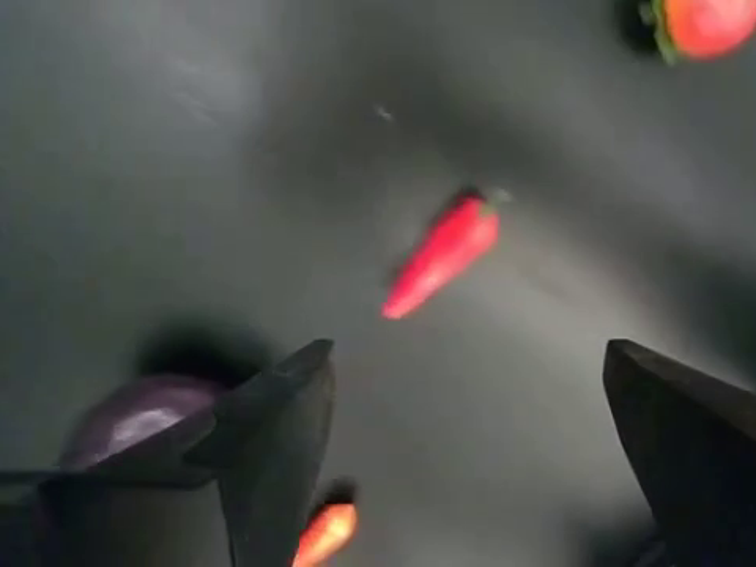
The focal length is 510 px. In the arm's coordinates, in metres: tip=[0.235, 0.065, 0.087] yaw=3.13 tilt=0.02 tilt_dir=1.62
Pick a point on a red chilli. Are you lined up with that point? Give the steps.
Red chilli: at (460, 238)
Spot straight below the gripper: (464, 250)
Offset right in the picture ≈ -0.001 m
Offset up in the picture ≈ 0.004 m
Picture right, in the arm's axes = (cos(yaw), sin(yaw)) = (cos(3.13), sin(3.13)) = (-1.000, 0.012)
Picture up, in the arm's axes = (-sin(yaw), cos(yaw)) = (-0.012, -1.000)
Move = offset right · picture right + offset up · picture up = -0.001 · (-1.000, 0.012) + 0.004 · (-0.012, -1.000) = (0.001, -0.004) m
Target = tip + move = (0.235, 0.065) + (0.001, -0.004) = (0.236, 0.061) m
Distance to move = √(0.001² + (-0.004)²) = 0.004 m
Lined up (within 0.02 m)? 0.004 < 0.02, so yes
